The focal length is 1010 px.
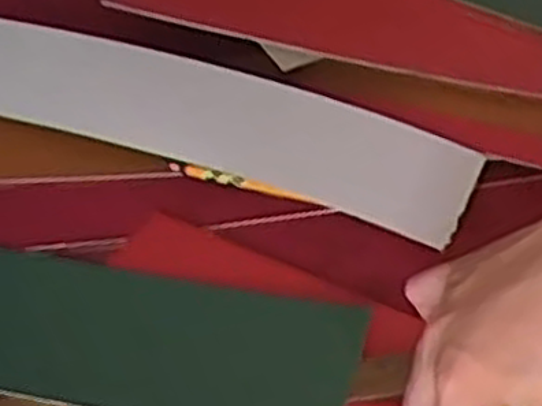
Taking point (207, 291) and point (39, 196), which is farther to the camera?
point (39, 196)

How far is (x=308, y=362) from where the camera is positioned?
0.55 m

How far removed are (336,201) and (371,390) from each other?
13.6cm

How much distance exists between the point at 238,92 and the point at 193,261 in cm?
12.2

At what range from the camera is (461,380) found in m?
0.39

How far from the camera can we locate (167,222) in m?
0.59

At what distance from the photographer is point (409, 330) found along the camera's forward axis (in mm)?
522

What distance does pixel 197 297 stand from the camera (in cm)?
54.9

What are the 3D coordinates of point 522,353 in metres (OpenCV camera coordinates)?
(0.095, 0.057, 0.377)

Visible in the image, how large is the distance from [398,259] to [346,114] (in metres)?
0.10

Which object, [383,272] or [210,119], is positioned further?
[210,119]

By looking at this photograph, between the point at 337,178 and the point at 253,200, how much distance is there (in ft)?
0.16

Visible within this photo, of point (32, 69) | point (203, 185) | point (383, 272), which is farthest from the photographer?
point (32, 69)

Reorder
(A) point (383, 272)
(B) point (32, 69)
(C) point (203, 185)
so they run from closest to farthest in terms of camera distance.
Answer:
(A) point (383, 272) < (C) point (203, 185) < (B) point (32, 69)

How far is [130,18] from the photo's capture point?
2.167 ft

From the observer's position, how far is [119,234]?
0.58 meters

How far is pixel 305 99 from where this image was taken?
616 millimetres

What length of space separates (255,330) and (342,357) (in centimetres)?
5.0

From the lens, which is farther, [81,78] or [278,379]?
[81,78]

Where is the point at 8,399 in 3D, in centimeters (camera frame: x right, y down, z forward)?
(-12.2, 9.2, 48.2)

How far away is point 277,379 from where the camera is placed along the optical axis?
566 mm

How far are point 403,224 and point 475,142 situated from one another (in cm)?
7.9

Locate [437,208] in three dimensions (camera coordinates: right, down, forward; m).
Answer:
(0.095, 0.003, 0.573)
